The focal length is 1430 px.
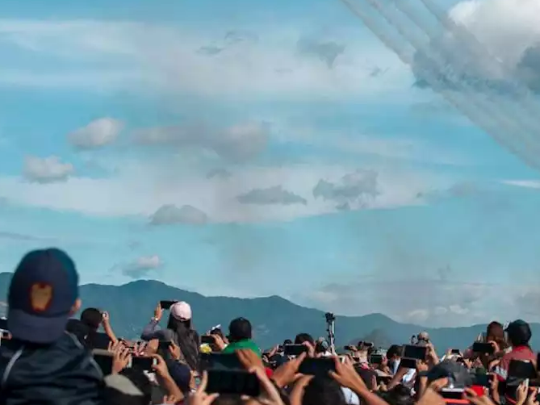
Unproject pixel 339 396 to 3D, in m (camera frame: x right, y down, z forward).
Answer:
(0.54, 1.52, 11.22)

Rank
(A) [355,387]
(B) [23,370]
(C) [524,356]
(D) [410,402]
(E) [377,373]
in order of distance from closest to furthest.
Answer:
1. (B) [23,370]
2. (A) [355,387]
3. (D) [410,402]
4. (C) [524,356]
5. (E) [377,373]

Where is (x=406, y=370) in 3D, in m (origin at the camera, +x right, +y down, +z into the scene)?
(1.57, 1.94, 16.40)

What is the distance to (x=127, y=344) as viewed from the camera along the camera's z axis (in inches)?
776

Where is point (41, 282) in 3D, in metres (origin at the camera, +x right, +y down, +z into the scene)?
(-1.20, 0.42, 7.63)

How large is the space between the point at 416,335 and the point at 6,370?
23.9m

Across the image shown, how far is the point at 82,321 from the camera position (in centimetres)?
1846

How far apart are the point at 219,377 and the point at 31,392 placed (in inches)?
45.0

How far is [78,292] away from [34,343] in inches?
15.7

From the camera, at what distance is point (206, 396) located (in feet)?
28.0

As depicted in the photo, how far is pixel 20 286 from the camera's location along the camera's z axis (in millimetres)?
7655

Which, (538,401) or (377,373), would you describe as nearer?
(538,401)

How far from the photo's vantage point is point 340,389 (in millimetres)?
11289

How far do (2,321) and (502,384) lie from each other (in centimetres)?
579

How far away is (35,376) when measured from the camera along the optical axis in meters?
7.79

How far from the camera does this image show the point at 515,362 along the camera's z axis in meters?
12.4

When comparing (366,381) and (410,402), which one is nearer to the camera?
(410,402)

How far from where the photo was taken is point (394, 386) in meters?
14.9

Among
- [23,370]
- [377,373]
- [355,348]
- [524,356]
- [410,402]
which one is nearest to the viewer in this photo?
[23,370]

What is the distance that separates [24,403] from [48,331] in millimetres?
427

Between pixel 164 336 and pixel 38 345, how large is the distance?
34.8 ft

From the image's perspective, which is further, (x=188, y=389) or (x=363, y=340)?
(x=363, y=340)

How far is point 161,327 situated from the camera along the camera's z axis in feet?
67.3
